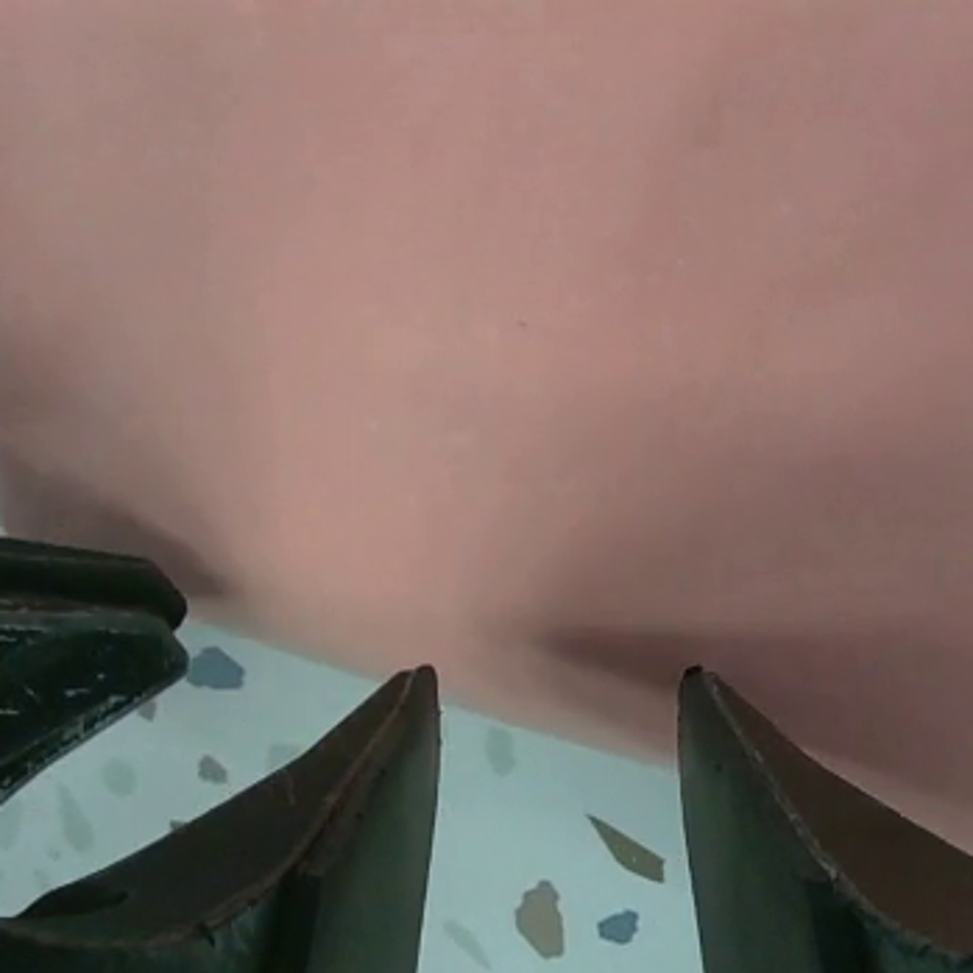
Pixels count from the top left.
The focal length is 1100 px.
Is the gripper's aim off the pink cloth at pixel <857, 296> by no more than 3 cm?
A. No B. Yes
A. No
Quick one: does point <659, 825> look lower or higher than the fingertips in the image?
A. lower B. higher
A. lower
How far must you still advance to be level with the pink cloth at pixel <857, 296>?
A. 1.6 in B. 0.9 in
A. 1.6 in
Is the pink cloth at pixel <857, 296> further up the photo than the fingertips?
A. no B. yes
B. yes
